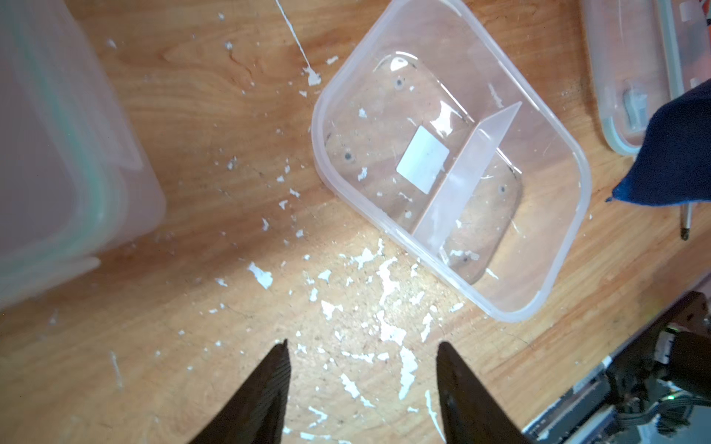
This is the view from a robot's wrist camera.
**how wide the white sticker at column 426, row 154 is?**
1.4 inches

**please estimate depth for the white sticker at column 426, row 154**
8.4 inches

